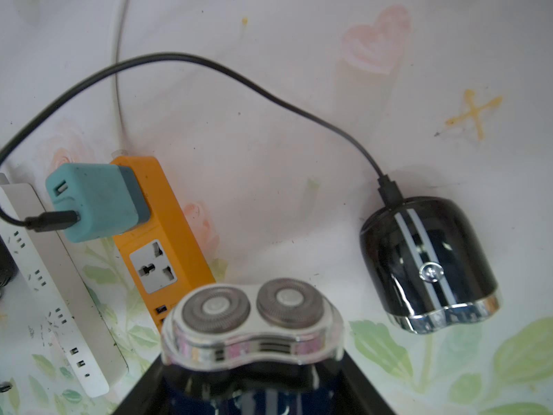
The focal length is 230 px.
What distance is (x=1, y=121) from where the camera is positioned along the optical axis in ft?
0.727

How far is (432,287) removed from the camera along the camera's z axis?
0.135 metres

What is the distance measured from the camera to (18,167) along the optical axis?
226mm

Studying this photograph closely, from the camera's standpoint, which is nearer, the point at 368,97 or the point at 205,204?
the point at 368,97

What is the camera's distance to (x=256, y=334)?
0.205 feet

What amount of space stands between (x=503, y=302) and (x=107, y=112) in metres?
0.324

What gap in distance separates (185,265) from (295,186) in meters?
0.101

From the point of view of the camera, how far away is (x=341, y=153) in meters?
0.165

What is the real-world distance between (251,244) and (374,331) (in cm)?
11.1

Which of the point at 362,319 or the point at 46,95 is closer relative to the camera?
the point at 362,319

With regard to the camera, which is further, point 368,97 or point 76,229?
point 368,97

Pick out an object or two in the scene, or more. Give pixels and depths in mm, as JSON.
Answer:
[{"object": "blue shaver", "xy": [252, 323], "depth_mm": 66}, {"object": "black shaver", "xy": [429, 258], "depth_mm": 134}, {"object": "orange power strip", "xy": [160, 229], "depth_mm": 167}, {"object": "teal plug", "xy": [96, 200], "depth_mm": 126}]

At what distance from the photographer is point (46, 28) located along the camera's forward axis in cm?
19.4

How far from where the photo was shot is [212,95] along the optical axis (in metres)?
0.175

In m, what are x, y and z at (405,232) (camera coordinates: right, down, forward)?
(0.070, 0.013, 0.136)

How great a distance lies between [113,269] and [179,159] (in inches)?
5.26

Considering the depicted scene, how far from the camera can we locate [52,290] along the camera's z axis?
208 millimetres

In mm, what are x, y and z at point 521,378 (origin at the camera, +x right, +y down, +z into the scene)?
(159, 105, 166)
